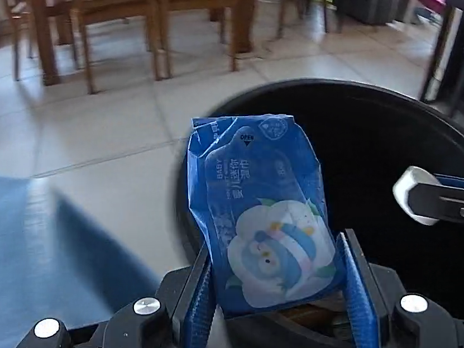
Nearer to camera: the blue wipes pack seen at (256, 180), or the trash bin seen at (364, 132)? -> The blue wipes pack, by the look of it.
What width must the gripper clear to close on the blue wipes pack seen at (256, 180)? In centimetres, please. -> 4.4 centimetres, roughly.
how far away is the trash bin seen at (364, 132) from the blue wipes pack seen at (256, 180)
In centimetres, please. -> ~27.3 centimetres
